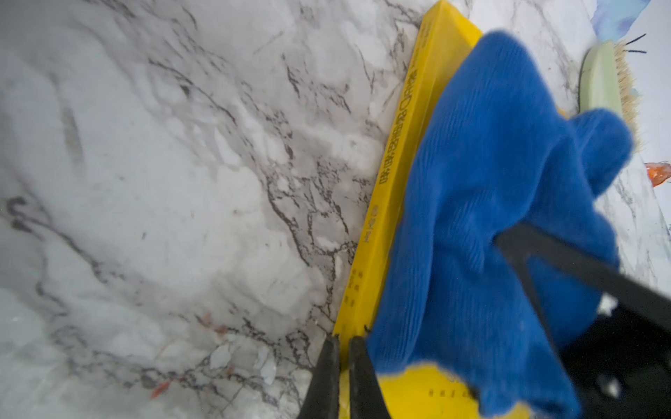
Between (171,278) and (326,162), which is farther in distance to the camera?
(326,162)

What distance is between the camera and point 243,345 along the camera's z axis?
0.292 feet

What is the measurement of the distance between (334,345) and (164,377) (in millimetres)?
58

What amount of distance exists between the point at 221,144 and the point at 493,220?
0.356ft

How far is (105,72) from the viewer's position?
0.072 m

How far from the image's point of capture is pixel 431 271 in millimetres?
93

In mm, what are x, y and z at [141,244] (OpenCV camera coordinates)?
(-64, 10, 76)

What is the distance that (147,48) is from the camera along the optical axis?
0.250 feet

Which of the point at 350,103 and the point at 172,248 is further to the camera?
the point at 350,103

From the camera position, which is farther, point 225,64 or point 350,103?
point 350,103

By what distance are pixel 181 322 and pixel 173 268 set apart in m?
0.018

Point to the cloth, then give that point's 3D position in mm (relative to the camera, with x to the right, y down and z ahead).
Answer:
(490,225), at (61, 5, 94)

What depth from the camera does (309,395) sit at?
0.065 meters

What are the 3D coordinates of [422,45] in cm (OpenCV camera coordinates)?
(4.3, -7.8, 11.8)

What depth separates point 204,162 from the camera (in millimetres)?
84

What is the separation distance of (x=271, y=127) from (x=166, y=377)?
0.090m

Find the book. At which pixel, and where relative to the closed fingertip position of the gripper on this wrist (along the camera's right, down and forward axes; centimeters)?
(394, 189), offset (2.4, -6.0, 0.6)

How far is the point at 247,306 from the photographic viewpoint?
90 mm

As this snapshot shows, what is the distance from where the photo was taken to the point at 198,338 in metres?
0.083
